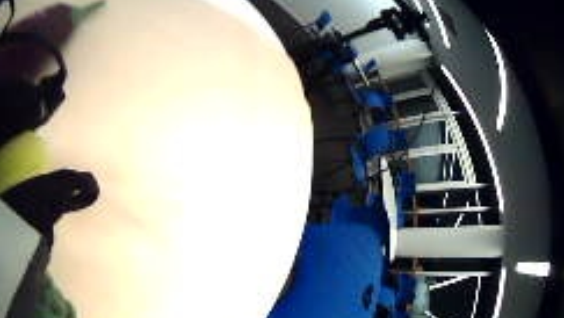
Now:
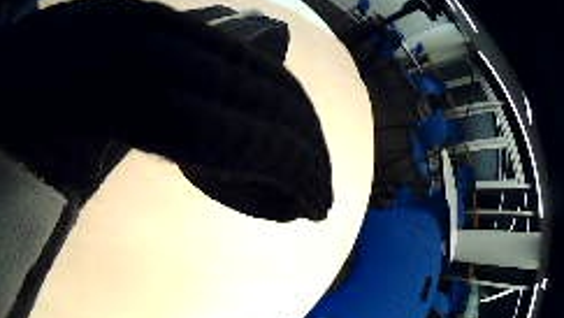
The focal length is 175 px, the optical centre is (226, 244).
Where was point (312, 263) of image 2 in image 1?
[245, 304]
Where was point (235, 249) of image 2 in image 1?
[161, 308]
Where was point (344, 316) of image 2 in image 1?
out of view
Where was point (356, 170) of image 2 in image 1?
[291, 202]
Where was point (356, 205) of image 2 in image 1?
[290, 237]
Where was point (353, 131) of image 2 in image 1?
[291, 159]
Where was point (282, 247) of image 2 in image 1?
[211, 296]
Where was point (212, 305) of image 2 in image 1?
out of view
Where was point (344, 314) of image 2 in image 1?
out of view
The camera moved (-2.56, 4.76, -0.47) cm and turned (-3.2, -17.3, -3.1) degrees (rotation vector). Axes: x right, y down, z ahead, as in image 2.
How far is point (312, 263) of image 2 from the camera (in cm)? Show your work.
Same point in image 1: (245, 304)
Lens distortion: too large to triangulate
Depth by eye ~ 22.5 cm
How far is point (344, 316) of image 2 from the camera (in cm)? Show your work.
Same point in image 1: out of view, so can't triangulate
Depth by eye ~ 44.8 cm
